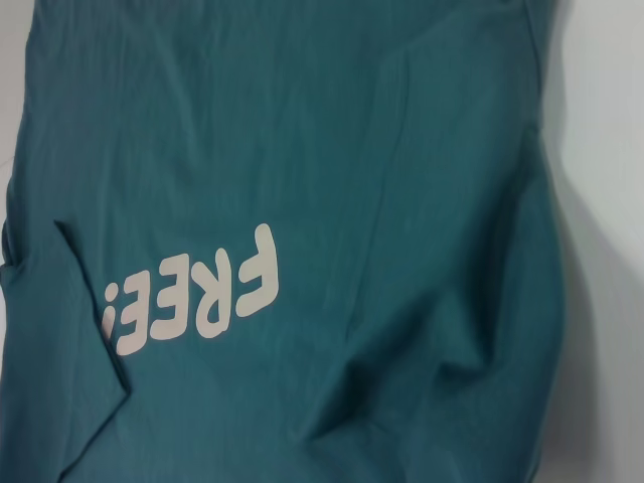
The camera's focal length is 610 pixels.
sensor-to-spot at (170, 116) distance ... 0.435 metres
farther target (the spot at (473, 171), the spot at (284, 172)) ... the spot at (284, 172)
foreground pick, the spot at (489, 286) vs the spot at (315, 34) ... the spot at (489, 286)
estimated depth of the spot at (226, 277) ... 0.355 metres
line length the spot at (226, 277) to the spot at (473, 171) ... 0.168 metres
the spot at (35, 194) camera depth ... 0.555 metres
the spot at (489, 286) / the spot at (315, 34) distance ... 0.191 metres
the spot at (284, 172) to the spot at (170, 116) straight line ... 0.137 metres
